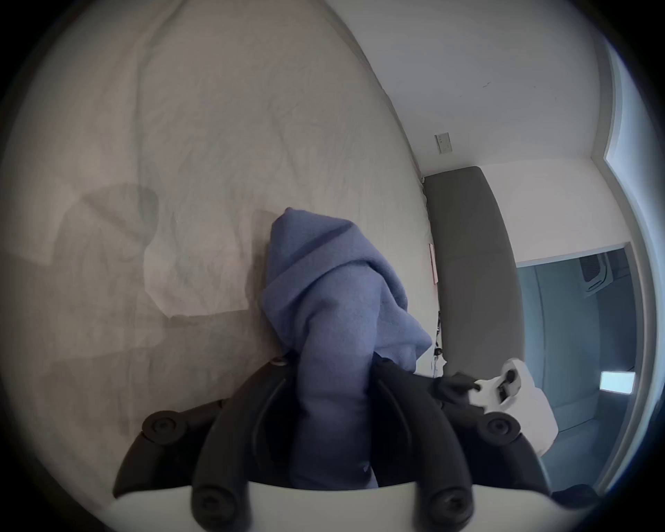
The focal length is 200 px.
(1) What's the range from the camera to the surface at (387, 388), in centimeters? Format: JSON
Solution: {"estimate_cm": 6.8}
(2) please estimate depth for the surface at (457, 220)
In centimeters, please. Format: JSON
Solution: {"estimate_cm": 109.4}
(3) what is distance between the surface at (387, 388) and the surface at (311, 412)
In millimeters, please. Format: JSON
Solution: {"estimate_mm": 34}
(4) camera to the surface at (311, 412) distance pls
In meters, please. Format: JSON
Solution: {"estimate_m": 0.069}
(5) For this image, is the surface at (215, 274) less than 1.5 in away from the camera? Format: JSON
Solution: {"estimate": false}
